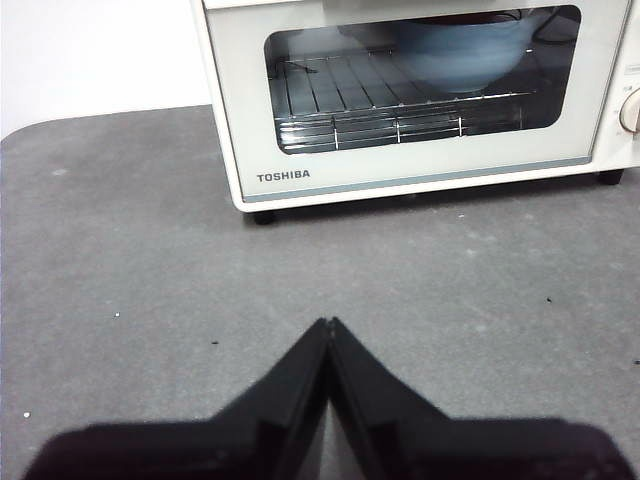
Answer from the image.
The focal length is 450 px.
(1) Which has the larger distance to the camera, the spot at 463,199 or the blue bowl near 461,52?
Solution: The spot at 463,199.
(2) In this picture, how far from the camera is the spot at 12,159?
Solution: Roughly 22 inches.
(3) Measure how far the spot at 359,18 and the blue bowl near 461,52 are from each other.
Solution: Roughly 3 inches.
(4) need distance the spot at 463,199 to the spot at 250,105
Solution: Roughly 8 inches.
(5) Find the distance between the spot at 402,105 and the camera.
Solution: Roughly 13 inches.
